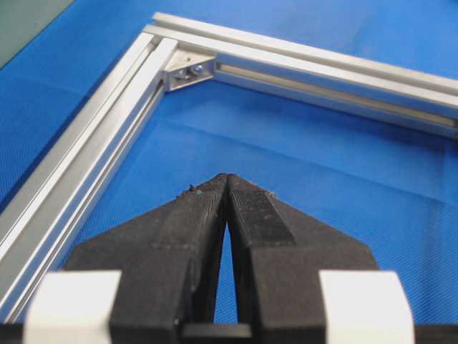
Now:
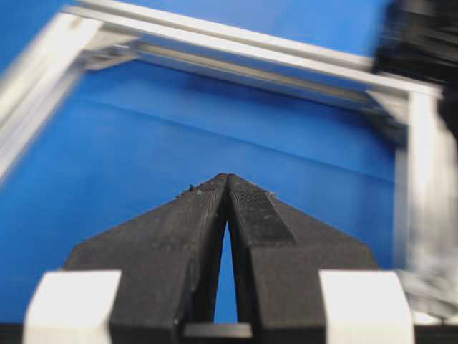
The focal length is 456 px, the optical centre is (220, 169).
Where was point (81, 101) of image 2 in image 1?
[160, 122]
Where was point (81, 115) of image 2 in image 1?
[160, 136]
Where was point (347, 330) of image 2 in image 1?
on the gripper
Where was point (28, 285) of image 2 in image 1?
hidden
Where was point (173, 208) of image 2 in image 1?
on the gripper
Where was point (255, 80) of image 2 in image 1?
[333, 100]
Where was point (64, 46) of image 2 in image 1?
[142, 68]
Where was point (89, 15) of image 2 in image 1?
[164, 35]
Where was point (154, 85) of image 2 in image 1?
[230, 106]
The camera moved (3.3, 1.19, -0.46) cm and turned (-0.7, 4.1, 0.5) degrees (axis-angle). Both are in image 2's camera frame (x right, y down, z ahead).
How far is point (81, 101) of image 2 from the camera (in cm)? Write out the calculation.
In image 1: (160, 122)
Lens distortion: small
Without the rotation = (160, 122) rotated by (0.7, -4.1, -0.5) degrees = (126, 116)
Disparity in x = 126 - 81 = 45 px
Pixels from centre = 126 - 220 = -94 px
Depth = (focal length · move right - pixels from centre · move ahead) / disparity = (456 · 3.3 - (-94) · (-0.46)) / 45 = (1504.8 - 43.24) / 45 = 1461.56 / 45 = 32.5 cm
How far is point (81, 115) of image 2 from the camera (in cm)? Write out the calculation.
In image 1: (160, 136)
Lens distortion: small
Without the rotation = (160, 136) rotated by (0.7, -4.1, -0.5) degrees = (126, 131)
Disparity in x = 126 - 81 = 45 px
Pixels from centre = 126 - 220 = -94 px
Depth = (focal length · move right - pixels from centre · move ahead) / disparity = (456 · 3.3 - (-94) · (-0.46)) / 45 = (1504.8 - 43.24) / 45 = 1461.56 / 45 = 32.5 cm
